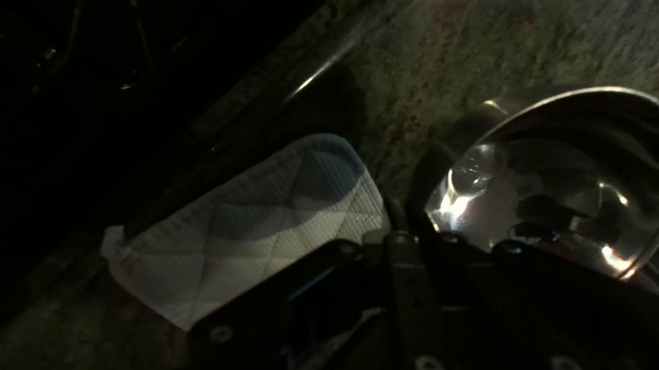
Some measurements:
What distance is pixel <475, 42> from the camera at?
(A) 0.464 m
(B) 0.155 m
(C) 0.268 m
=> (C) 0.268 m
Need depth of pixel <610, 66> from the camera.
(A) 0.198 m
(B) 0.122 m
(C) 0.321 m
(D) 0.522 m
=> (C) 0.321 m
How far off is the bowl at <535, 190> from whoever took this picture?
(A) 0.132 m
(B) 0.265 m
(C) 0.093 m
(D) 0.187 m
=> (D) 0.187 m
Depth estimate for pixel <118, 285>, please.
(A) 0.031 m
(B) 0.289 m
(C) 0.137 m
(D) 0.065 m
=> (B) 0.289 m
Of the two, pixel <525, 246> and pixel <456, 68>, which is closest to the camera?
(A) pixel <525, 246>
(B) pixel <456, 68>
=> (A) pixel <525, 246>
Which is nearest the camera out of pixel <491, 196> and pixel <437, 168>?
(A) pixel <437, 168>
(B) pixel <491, 196>
=> (A) pixel <437, 168>
how far apart pixel <491, 196> and the bowl at <535, 190>
(Unit: metres)
=> 0.021 m
